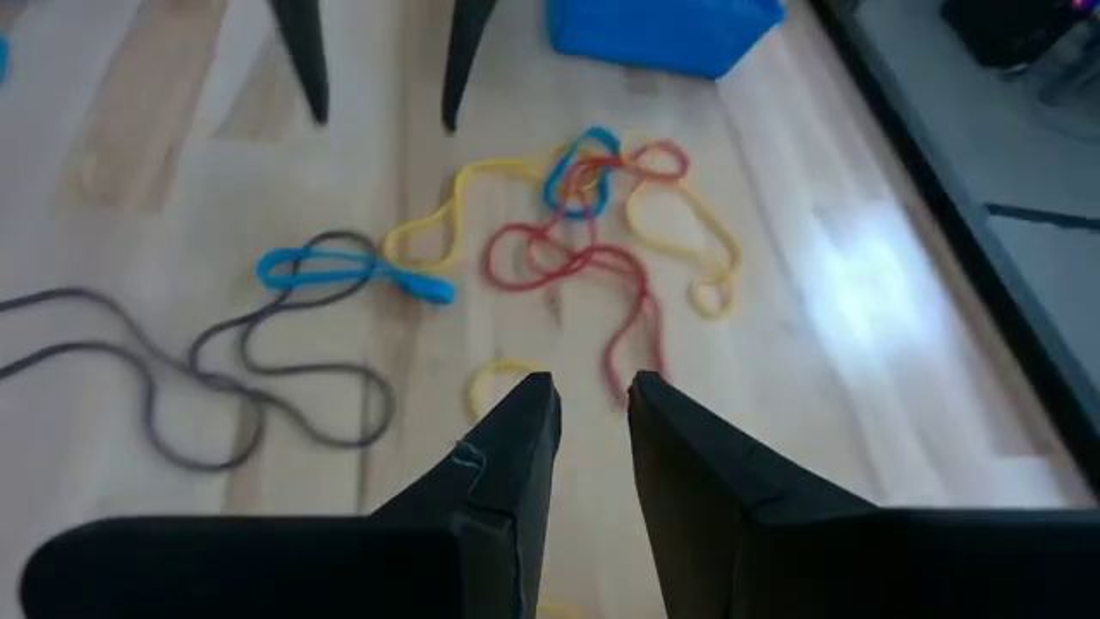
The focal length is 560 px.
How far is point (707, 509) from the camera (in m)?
0.070
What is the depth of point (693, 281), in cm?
29.4
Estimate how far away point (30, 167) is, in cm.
23.5
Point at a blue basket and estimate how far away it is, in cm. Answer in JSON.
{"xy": [690, 36], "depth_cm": 36.0}
